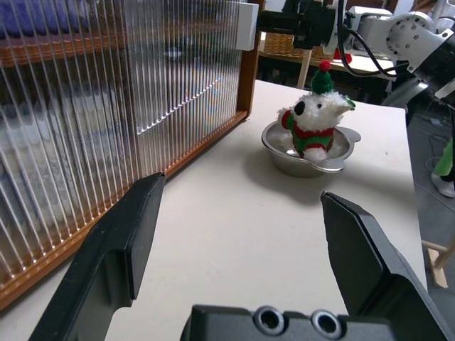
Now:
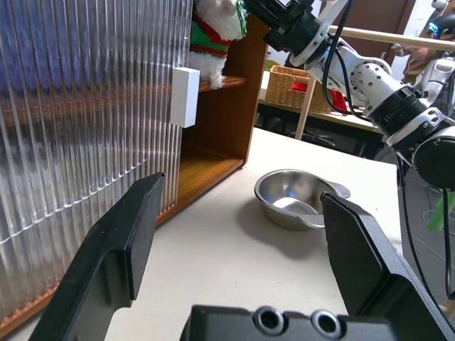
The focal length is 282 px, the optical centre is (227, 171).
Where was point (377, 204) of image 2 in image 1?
[388, 148]
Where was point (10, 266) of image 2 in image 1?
[21, 223]
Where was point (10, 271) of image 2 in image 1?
[22, 228]
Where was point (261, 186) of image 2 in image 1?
[269, 134]
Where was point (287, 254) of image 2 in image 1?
[299, 201]
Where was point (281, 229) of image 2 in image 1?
[291, 177]
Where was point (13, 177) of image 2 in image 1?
[8, 129]
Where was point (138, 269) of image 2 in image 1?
on the gripper
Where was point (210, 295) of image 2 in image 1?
[225, 243]
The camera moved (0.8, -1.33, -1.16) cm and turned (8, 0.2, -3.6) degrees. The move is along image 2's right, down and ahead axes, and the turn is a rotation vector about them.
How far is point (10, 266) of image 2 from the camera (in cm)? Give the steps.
In image 1: (21, 223)
Lens distortion: too large to triangulate
Depth by eye ≈ 18.7 cm
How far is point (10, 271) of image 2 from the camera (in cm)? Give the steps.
In image 1: (22, 228)
Lens distortion: too large to triangulate
Depth by eye ≈ 18.9 cm
